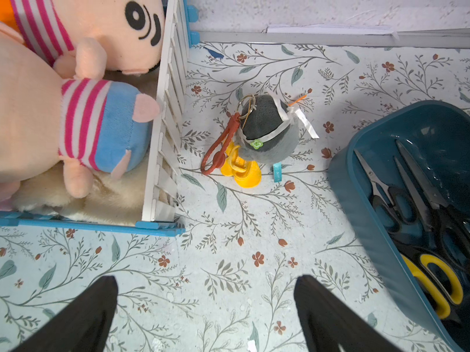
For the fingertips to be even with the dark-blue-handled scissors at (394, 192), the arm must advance 161 mm.
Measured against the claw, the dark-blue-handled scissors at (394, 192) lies right.
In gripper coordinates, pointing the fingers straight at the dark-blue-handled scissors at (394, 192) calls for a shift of 244 mm right and 51 mm down.
